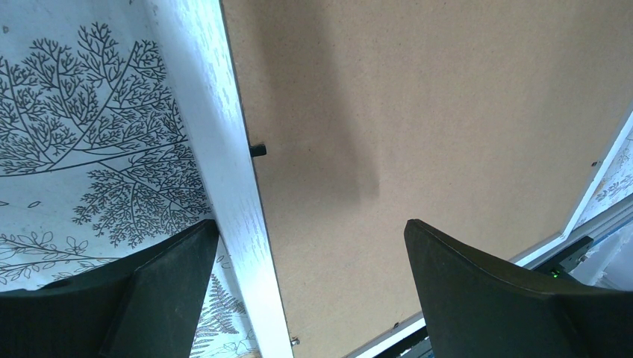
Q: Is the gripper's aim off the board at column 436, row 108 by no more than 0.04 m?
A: No.
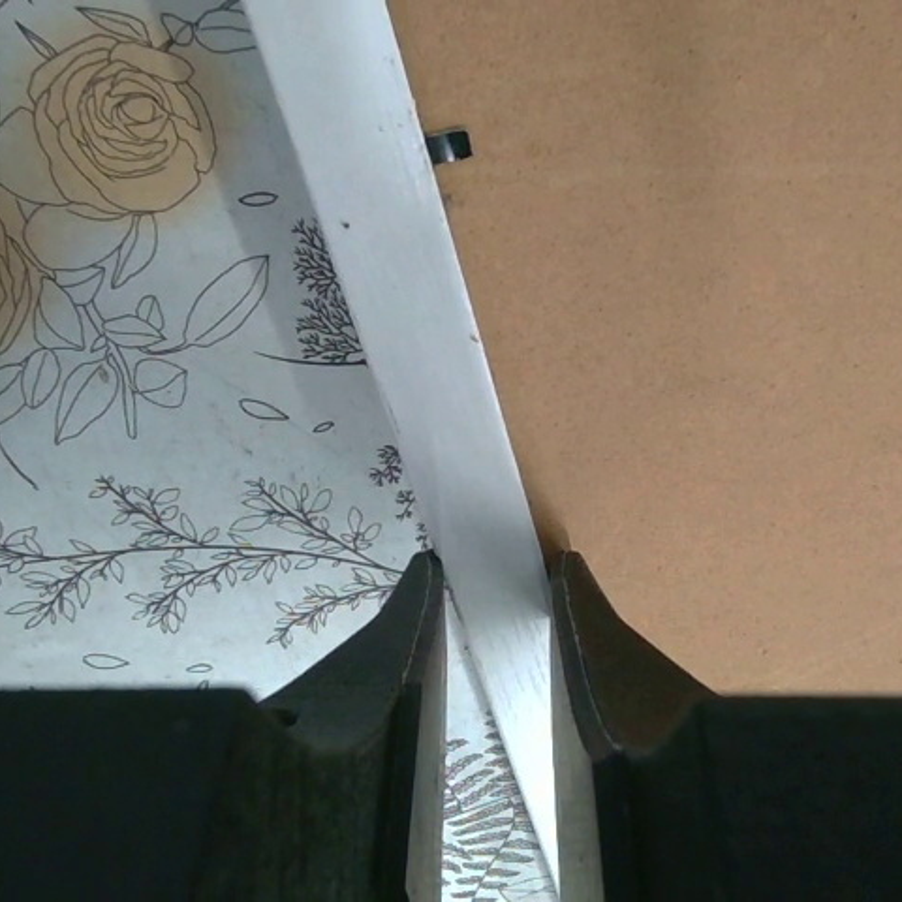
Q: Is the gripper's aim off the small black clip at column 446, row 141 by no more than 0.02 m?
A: No.
